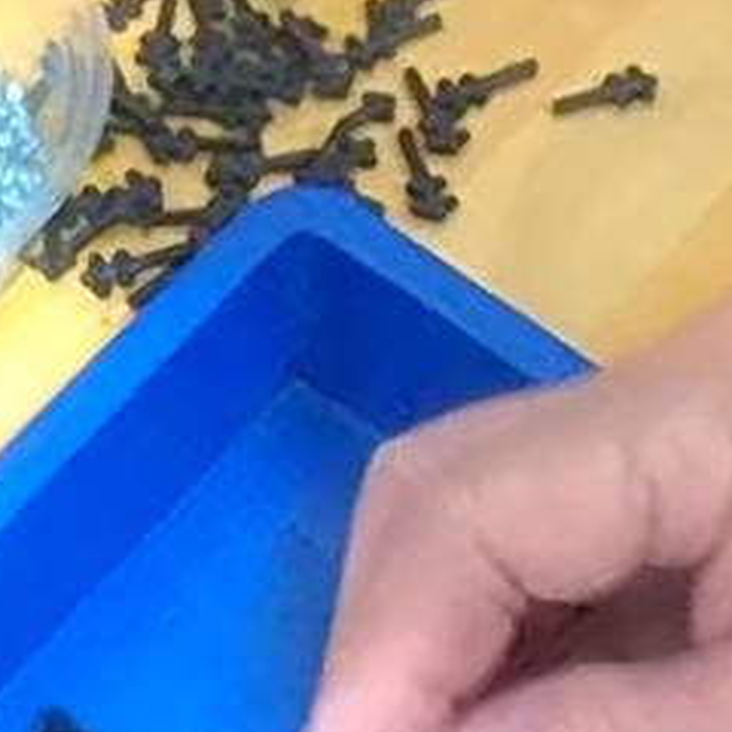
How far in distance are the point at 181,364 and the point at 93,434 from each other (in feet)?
0.081

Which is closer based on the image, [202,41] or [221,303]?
[221,303]

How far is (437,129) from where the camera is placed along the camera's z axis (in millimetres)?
453

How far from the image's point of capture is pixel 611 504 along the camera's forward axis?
0.233m

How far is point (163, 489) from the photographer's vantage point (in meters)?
0.372

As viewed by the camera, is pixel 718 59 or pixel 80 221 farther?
pixel 718 59

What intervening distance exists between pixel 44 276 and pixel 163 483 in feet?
0.255

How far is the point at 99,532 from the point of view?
37.0 centimetres

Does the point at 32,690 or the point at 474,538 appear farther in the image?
the point at 32,690

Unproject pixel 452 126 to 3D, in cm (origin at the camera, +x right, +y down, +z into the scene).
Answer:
(2.3, -6.4, 45.5)

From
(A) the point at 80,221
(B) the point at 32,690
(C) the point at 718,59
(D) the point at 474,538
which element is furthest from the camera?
(C) the point at 718,59

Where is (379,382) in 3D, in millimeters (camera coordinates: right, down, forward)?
(3, 4, 367)

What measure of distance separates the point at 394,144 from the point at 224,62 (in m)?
0.052

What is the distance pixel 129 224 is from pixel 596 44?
139 mm

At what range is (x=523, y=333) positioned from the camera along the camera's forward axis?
0.354m

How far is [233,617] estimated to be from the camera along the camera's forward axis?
372 millimetres

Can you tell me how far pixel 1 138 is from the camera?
416mm

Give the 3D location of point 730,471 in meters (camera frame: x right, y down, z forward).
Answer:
(0.048, 0.014, 0.231)

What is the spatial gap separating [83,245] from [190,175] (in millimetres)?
35

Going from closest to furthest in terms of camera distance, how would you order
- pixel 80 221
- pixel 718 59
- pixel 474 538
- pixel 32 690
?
pixel 474 538 → pixel 32 690 → pixel 80 221 → pixel 718 59

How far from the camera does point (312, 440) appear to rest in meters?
0.374

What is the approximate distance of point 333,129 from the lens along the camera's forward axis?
0.452 meters
